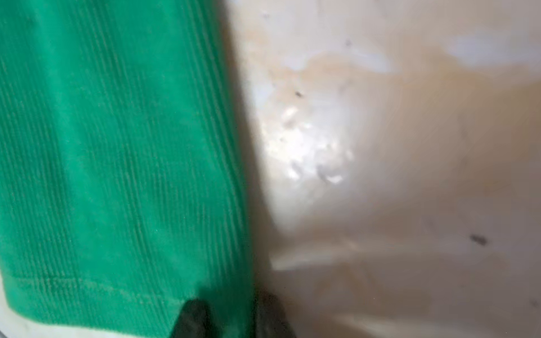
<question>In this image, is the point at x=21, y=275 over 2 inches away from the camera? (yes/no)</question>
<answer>yes</answer>
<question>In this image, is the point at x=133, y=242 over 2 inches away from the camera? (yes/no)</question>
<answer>yes</answer>
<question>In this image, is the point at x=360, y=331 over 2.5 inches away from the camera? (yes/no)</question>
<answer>yes</answer>
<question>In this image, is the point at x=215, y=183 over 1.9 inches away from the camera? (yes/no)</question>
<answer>yes</answer>
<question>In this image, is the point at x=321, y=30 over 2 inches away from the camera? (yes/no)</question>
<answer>yes</answer>
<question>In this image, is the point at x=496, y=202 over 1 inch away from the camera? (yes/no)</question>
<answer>yes</answer>
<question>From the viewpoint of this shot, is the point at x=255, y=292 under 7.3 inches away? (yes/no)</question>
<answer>yes</answer>
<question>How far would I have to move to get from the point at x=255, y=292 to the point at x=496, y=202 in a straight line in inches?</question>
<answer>2.4</answer>
